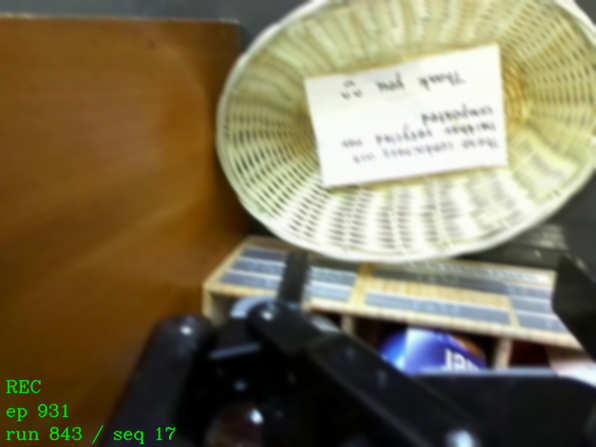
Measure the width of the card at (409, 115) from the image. It measures about 7.5cm.
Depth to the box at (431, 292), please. Roughly 29.9cm.
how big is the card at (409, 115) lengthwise Estimated 12.6cm.
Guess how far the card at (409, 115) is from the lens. The depth is 30.5cm.
